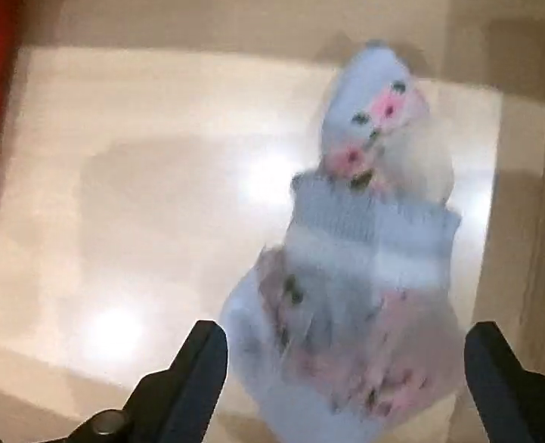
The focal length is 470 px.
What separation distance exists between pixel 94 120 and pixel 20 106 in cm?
4.4

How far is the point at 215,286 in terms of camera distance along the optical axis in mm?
169

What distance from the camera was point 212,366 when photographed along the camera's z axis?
0.318 ft

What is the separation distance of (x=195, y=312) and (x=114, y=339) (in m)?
0.038

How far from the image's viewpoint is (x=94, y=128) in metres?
0.176

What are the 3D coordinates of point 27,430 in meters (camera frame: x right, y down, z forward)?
(-0.121, 0.098, 0.184)

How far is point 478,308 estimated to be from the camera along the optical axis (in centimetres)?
15.3

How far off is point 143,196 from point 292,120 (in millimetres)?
63

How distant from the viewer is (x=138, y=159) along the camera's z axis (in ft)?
0.566

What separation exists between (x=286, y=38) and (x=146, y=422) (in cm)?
13.8

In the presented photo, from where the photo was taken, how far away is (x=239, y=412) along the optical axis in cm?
16.9

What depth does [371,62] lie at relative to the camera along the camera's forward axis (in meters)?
0.134

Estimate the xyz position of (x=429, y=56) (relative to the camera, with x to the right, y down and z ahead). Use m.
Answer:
(0.055, -0.060, 0.153)

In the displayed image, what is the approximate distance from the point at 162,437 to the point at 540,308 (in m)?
0.125

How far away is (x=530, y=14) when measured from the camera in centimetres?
14.5

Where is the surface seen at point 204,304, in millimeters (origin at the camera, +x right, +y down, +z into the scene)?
(-26, 30, 170)

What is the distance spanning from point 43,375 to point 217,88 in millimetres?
145

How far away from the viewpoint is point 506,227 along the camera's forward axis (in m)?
0.150
